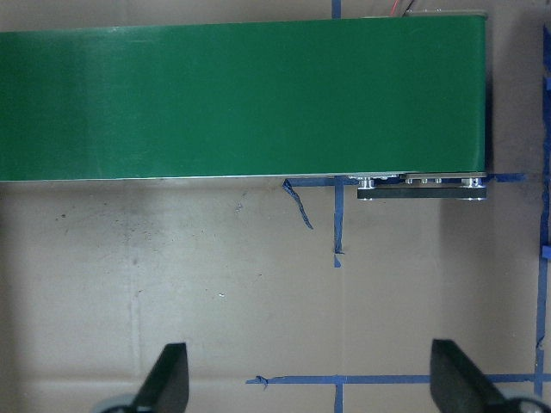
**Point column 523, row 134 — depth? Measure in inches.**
approx. 18.0 in

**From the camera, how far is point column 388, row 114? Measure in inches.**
approx. 15.5 in

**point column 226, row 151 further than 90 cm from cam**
no

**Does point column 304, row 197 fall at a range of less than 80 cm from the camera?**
yes

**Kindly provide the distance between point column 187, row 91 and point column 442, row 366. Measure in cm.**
approx. 34.4 cm

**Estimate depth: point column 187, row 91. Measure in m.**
approx. 0.398 m

